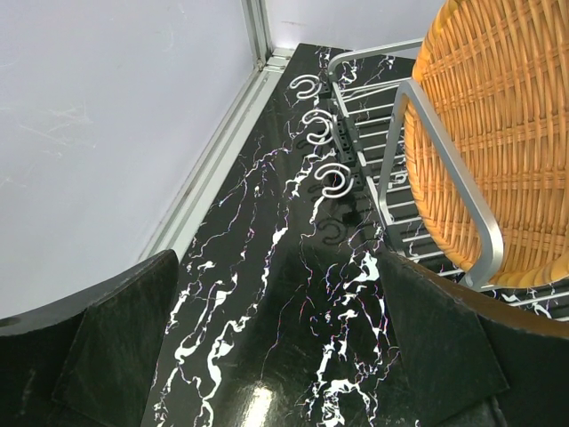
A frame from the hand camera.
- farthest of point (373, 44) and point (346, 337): point (373, 44)
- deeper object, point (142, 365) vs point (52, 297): point (52, 297)
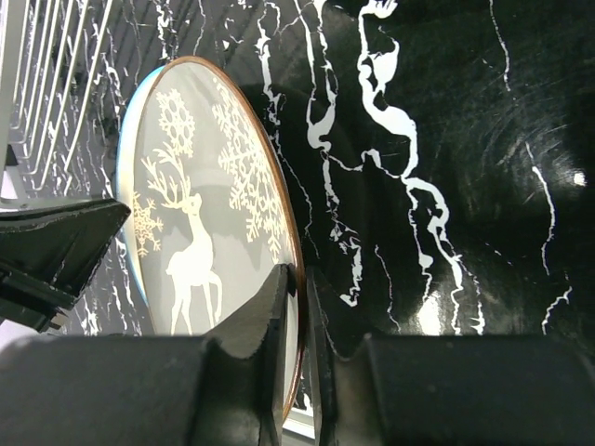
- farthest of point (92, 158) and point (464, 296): point (92, 158)
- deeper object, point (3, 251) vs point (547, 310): point (3, 251)
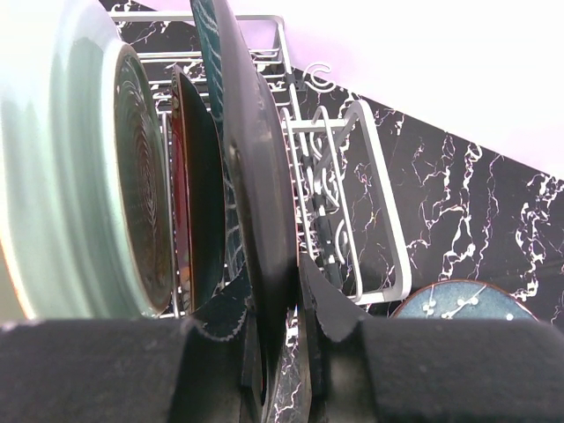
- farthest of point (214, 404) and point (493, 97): point (493, 97)
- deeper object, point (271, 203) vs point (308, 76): point (308, 76)
